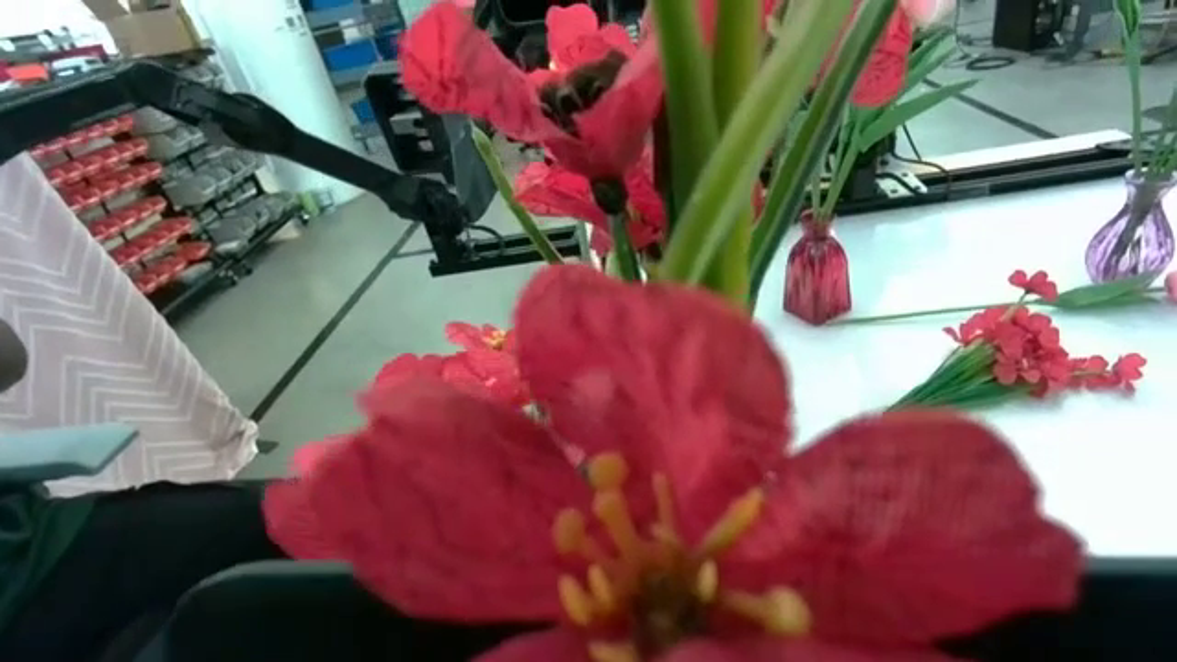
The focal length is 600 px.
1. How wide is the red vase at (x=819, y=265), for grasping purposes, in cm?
5.8 cm
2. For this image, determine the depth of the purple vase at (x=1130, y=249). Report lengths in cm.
54.6 cm
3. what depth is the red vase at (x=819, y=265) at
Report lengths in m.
0.602 m
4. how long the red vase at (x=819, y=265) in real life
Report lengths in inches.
4.2 in
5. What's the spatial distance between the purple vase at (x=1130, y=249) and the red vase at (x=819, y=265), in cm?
27.5 cm
